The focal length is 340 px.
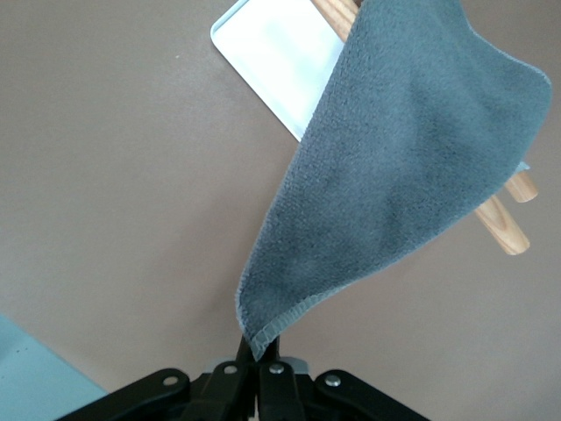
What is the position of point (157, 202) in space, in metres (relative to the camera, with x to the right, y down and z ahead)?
(-0.107, -0.010, 0.289)

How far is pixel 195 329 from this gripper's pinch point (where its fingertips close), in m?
0.17

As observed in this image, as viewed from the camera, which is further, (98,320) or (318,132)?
(98,320)

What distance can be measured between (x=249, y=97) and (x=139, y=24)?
3.94 inches

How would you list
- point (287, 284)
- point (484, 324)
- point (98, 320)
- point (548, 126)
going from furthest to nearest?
point (484, 324) > point (548, 126) > point (98, 320) > point (287, 284)

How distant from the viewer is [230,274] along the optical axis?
308 millimetres

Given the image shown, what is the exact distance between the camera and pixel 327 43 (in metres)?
0.28

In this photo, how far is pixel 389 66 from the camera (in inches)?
7.67

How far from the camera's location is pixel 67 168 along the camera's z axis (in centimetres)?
27.4

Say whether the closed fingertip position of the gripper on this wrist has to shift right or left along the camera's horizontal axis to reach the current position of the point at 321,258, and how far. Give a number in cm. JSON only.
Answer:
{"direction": "right", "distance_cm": 2.8}

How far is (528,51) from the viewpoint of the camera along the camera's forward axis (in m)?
0.31

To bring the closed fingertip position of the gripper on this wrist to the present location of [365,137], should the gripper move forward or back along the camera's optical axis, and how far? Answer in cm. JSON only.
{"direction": "forward", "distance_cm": 2.0}

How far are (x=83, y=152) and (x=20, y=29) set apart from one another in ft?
0.32

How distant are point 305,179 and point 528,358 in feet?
1.23

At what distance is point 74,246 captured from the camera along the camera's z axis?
0.29 metres

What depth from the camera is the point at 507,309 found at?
0.36 meters

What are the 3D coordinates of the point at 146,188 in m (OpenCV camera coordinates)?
(-0.115, -0.022, 0.285)

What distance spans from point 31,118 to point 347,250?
0.27 m

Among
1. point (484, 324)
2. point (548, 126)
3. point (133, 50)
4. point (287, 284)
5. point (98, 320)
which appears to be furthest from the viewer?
point (484, 324)

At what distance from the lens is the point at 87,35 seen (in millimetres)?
260

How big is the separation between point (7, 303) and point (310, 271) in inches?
11.15

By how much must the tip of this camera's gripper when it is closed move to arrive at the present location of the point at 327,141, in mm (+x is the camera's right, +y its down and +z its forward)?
(33, -100, 12)

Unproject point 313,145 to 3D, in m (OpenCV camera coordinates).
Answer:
(0.015, -0.035, 0.173)

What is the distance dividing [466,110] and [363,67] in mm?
71

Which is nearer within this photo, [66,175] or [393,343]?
[66,175]

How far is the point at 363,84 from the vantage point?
0.613ft

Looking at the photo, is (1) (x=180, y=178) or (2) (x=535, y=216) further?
(2) (x=535, y=216)
